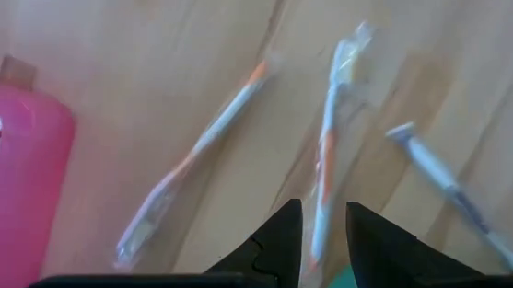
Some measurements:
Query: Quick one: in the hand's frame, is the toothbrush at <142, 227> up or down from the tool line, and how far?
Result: 0.076m down
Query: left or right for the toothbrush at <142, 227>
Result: left
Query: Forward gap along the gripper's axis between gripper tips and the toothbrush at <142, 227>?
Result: 0.108m
